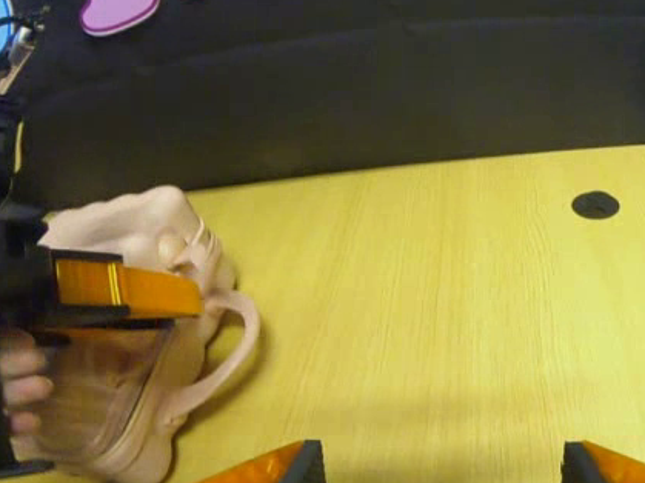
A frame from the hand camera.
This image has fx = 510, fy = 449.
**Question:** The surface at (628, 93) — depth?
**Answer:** 495 mm

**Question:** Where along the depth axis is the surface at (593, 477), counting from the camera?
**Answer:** 103 mm

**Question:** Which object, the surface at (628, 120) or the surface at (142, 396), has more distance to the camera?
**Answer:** the surface at (628, 120)

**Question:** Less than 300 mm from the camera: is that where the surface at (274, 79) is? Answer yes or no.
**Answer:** no

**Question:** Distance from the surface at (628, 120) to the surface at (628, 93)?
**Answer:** 48 mm

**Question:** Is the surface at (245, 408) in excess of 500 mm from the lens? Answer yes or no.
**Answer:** no

